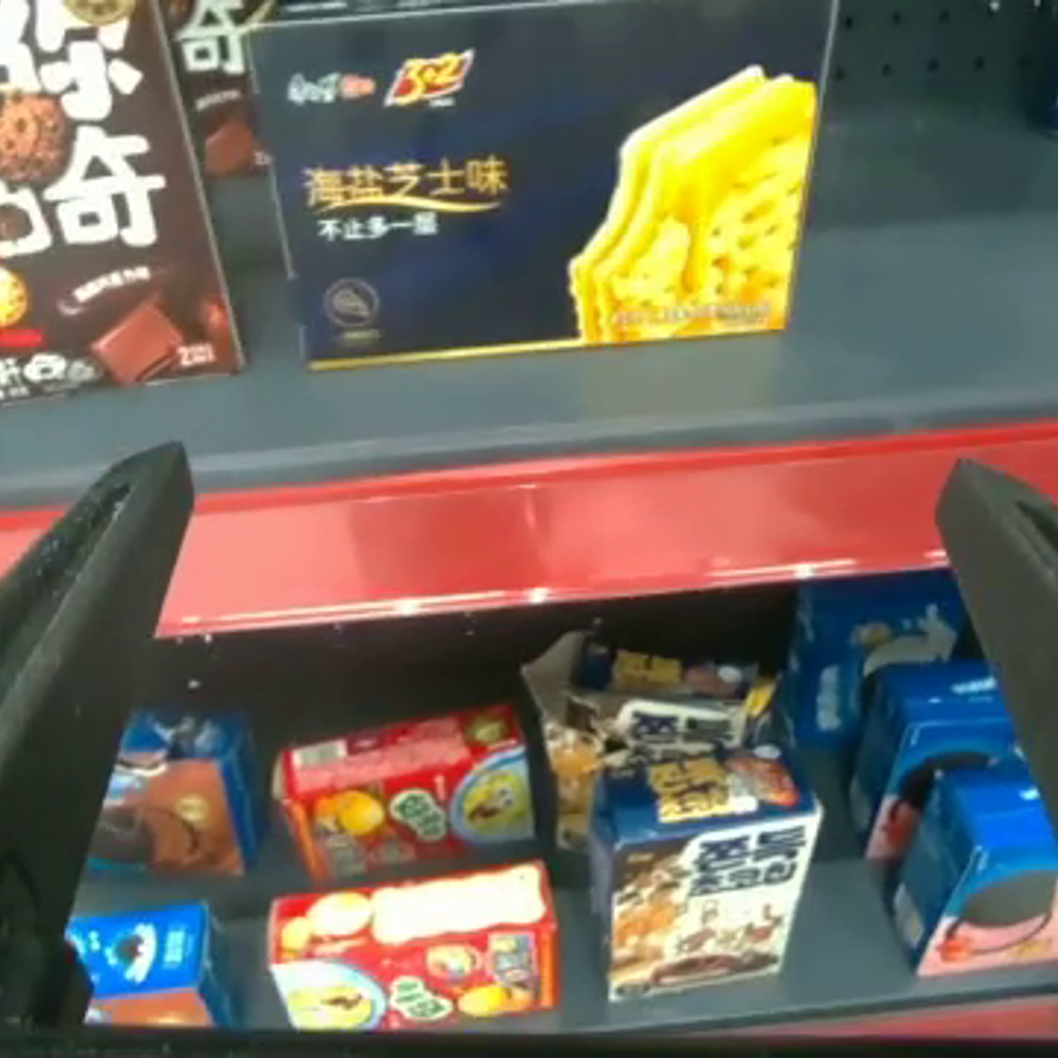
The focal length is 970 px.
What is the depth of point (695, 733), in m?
0.525
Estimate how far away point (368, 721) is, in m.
0.601
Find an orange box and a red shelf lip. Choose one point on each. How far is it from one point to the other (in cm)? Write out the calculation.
Orange box: pixel (424, 953), depth: about 49.1 cm
Red shelf lip: pixel (504, 533), depth: about 28.0 cm
Offset across the image: about 21.6 cm
Depth offset = 49.1 - 28.0 = 21.1 cm
Straight-line distance = sqrt(offset across the image^2 + depth offset^2) = sqrt(21.6^2 + 21.1^2) = 30.2 cm
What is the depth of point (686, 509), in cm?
28.2
